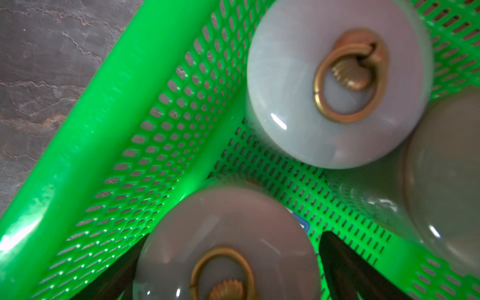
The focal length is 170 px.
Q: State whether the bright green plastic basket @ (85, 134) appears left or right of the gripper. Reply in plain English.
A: For alignment with the bright green plastic basket @ (85, 134), the direction of travel is left.
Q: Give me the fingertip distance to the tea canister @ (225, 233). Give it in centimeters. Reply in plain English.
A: The Euclidean distance from the gripper fingertips to the tea canister @ (225, 233) is 3.6 centimeters.
